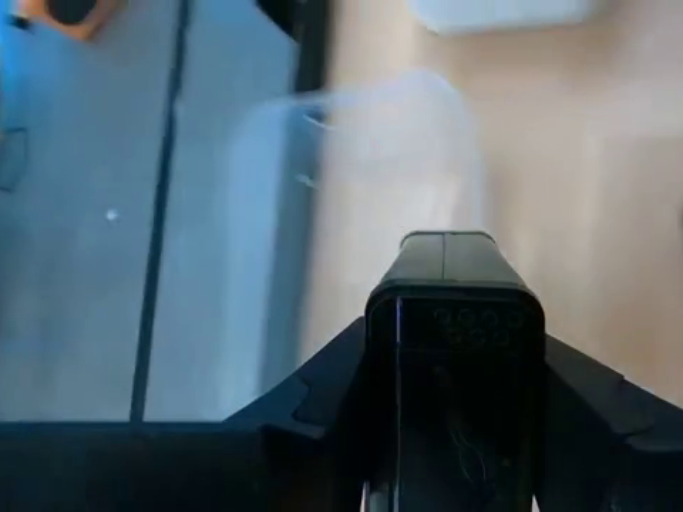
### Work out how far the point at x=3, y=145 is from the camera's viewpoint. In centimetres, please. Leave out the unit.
250.9

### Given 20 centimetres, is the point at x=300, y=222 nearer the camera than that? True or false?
False

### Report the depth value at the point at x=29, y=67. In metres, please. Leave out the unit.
2.466

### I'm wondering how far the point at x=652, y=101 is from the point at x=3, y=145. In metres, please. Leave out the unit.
2.990

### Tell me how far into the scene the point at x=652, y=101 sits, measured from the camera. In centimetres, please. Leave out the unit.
23.4

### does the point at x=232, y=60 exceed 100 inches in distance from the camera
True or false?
False

